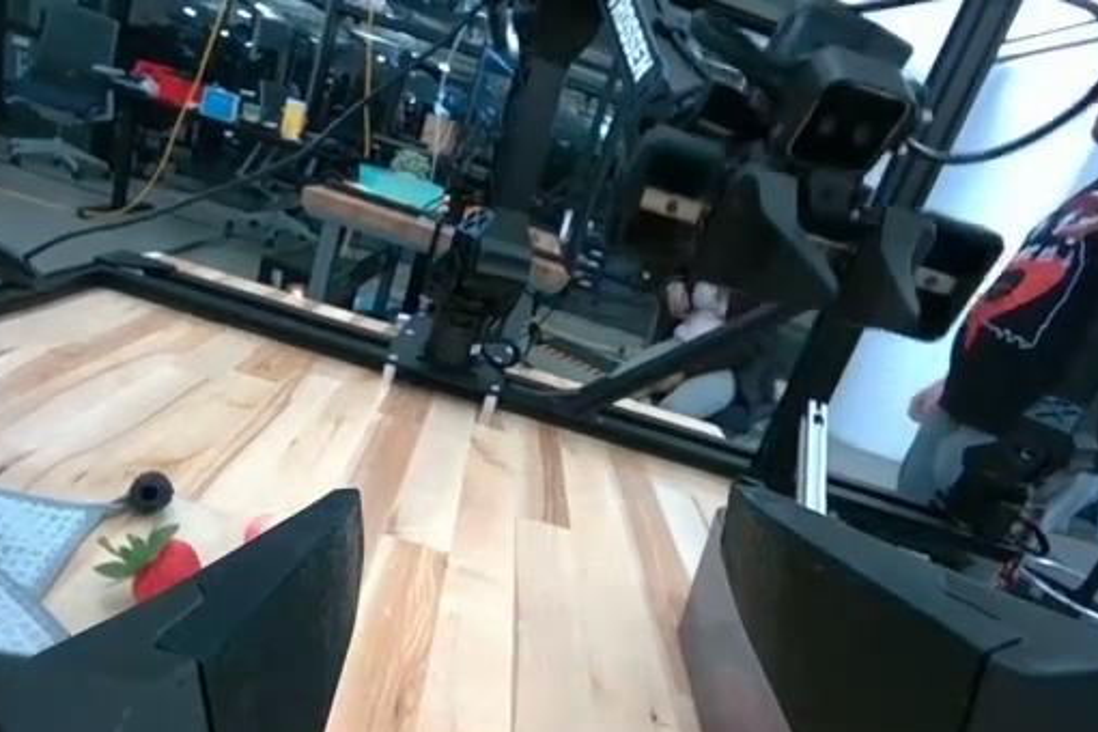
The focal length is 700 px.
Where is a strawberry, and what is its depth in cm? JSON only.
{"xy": [158, 560], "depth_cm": 32.8}
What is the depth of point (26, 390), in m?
0.485
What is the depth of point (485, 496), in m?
0.553
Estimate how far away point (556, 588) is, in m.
0.460
